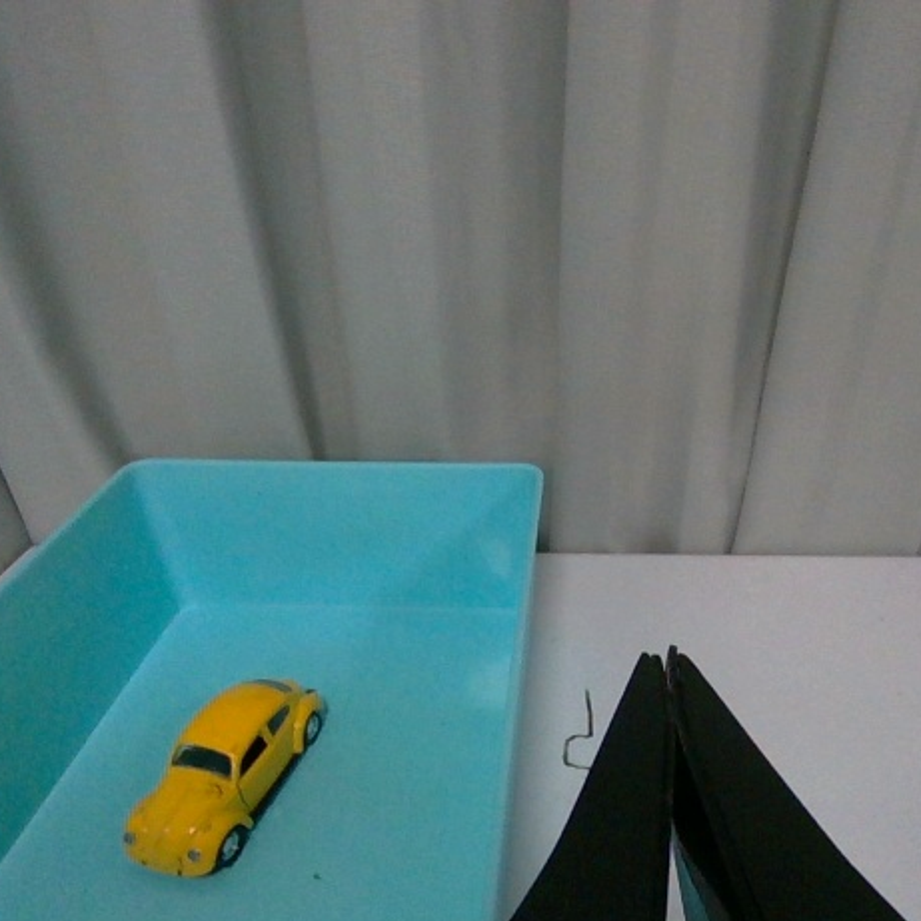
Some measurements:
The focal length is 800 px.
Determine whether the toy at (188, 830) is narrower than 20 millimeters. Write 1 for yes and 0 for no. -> 0
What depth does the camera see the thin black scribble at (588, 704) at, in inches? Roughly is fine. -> 17 inches
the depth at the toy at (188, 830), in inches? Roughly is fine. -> 13 inches
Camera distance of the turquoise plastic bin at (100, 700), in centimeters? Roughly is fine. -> 42 centimeters
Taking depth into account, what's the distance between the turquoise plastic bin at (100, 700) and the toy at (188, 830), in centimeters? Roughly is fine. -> 13 centimeters
